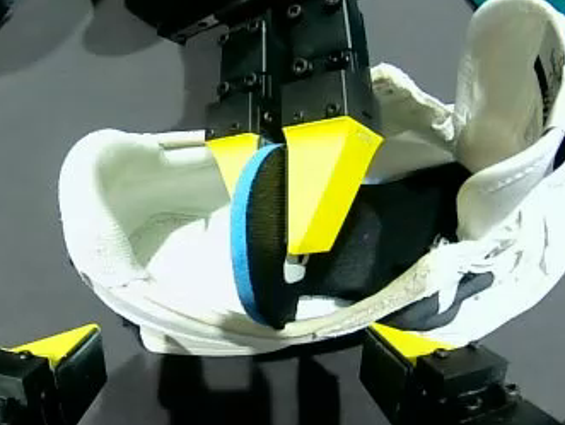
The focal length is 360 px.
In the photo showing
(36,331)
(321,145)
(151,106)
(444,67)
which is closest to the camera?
(321,145)

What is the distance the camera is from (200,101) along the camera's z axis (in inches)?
10.15

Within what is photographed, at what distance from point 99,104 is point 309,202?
0.231 m

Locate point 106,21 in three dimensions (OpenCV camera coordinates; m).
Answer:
(-0.175, -0.198, 0.303)

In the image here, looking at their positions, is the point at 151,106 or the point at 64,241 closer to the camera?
the point at 64,241

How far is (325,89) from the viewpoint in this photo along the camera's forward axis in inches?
3.61

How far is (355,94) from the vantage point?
0.093 meters

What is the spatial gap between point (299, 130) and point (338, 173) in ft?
0.050

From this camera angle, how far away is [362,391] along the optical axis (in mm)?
179

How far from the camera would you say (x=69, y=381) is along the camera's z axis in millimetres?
73

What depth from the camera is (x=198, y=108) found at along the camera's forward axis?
0.838 ft

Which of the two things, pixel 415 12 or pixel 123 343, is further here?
pixel 415 12

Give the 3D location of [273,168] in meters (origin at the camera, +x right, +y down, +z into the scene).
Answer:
(-0.002, -0.012, 0.098)

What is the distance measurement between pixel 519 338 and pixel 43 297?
309 millimetres

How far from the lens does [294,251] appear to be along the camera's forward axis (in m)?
0.099

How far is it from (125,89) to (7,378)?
256 millimetres

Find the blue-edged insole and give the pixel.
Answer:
[256, 236]

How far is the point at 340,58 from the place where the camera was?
92 mm
